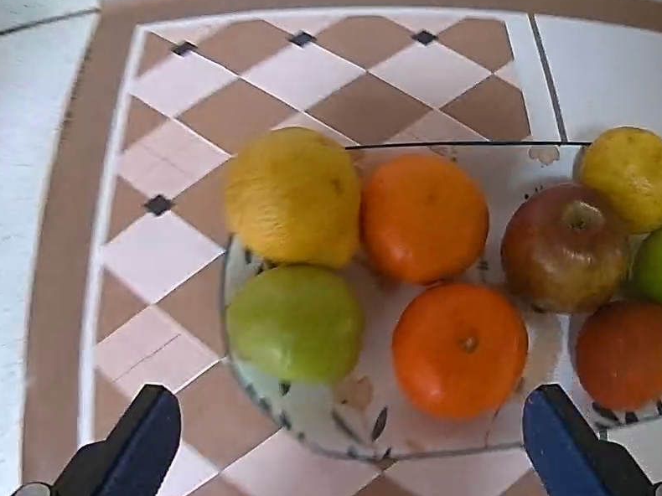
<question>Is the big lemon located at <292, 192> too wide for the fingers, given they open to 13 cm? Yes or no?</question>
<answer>No</answer>
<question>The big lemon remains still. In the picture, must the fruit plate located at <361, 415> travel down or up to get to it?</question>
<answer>up</answer>
